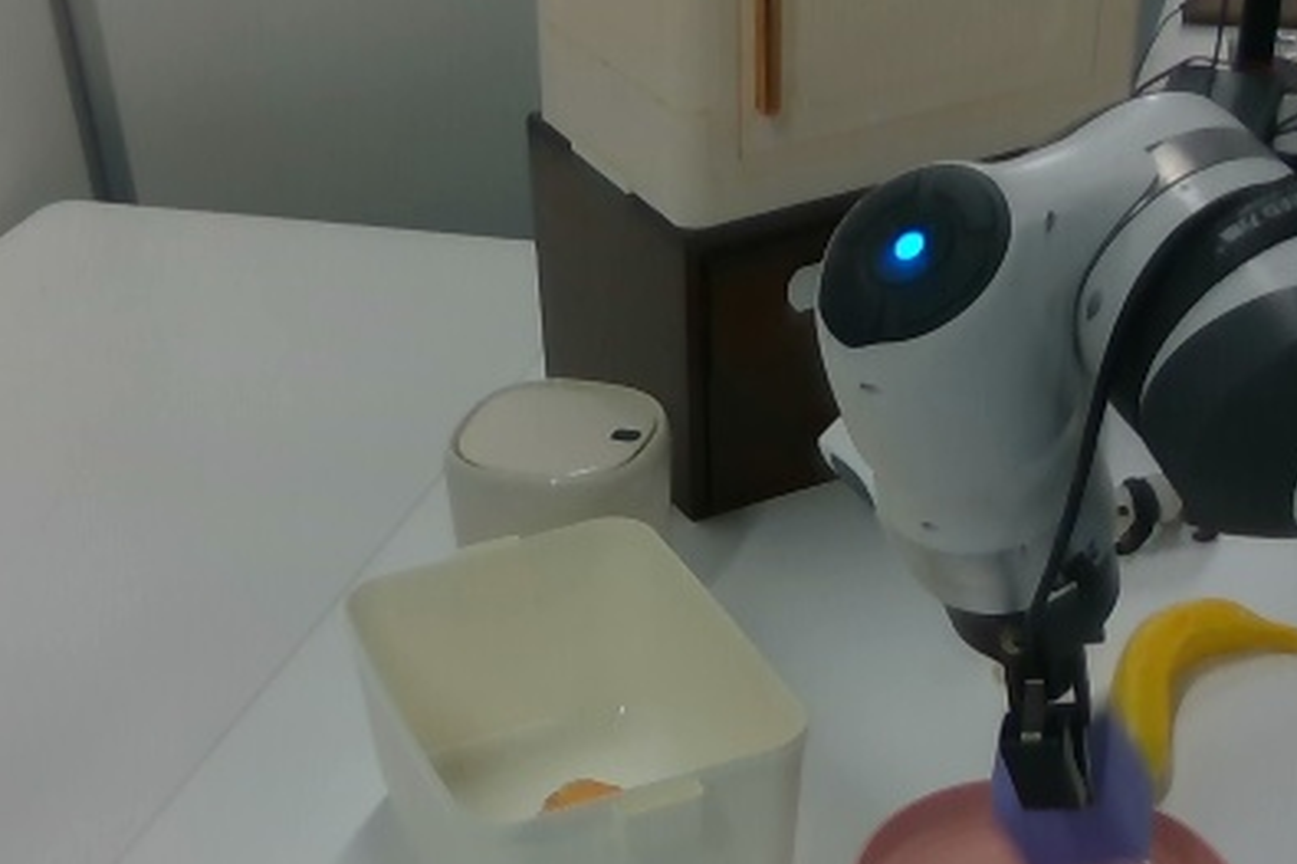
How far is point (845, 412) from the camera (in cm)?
72.1
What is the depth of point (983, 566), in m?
0.77
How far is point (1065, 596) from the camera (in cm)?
80.5
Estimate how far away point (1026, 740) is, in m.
0.85
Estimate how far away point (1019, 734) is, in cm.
85.0
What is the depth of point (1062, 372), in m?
0.70
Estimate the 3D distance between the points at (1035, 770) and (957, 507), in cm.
17.0
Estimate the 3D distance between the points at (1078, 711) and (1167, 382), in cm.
23.9
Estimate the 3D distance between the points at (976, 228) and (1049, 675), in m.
0.25
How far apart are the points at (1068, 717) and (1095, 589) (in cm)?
8.5
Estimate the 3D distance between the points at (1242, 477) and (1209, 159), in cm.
11.6
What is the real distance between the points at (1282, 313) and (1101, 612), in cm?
21.0
